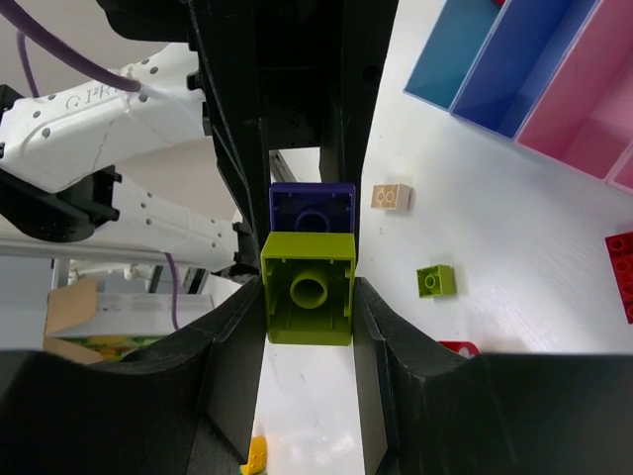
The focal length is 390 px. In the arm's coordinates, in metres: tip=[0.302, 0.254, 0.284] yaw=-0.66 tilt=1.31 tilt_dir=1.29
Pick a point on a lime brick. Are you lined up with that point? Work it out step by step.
Lime brick: pixel (309, 302)
Spot straight below the gripper: (310, 284)
Gap right in the picture ~ 0.010 m
Gap up in the picture ~ -0.008 m
Picture right, in the arm's axes = (cos(yaw), sin(yaw)) = (cos(-0.66), sin(-0.66)) = (0.790, -0.613)
Picture up, in the arm's axes = (-sin(yaw), cos(yaw)) = (0.613, 0.790)
Move = gap right * picture right + gap up * picture up = 0.010 * (0.790, -0.613) + (-0.008) * (0.613, 0.790) = (0.003, -0.012) m
Target = tip + move = (0.302, 0.254) + (0.003, -0.012) = (0.305, 0.242) m
Length of the move = sqrt(0.003**2 + (-0.012)**2) = 0.012 m
Lined up (within 0.02 m)? 0.012 < 0.02, so yes
